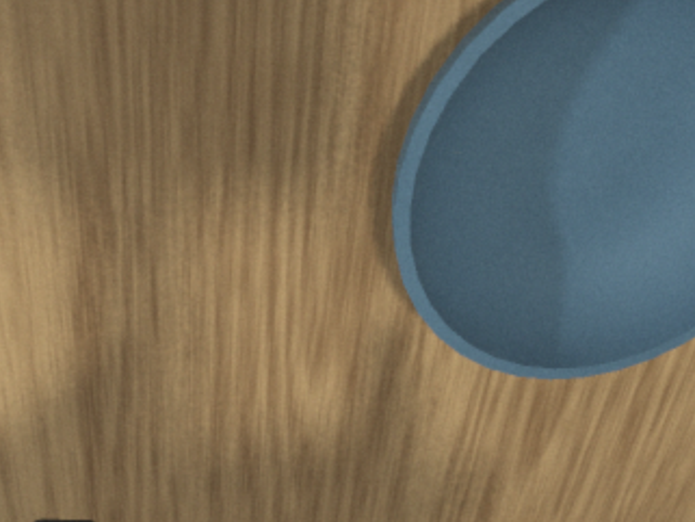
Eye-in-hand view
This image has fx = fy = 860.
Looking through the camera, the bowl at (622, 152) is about 0.185 meters away.
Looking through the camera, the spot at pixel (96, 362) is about 0.188 meters away.
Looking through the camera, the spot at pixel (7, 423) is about 0.191 meters away.
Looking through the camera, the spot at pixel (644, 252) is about 0.196 meters away.
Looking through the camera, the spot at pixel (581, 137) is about 0.181 meters away.
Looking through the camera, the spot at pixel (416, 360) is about 0.208 meters away.
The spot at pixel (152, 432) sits 0.202 meters from the camera.
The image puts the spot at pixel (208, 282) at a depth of 0.184 meters.
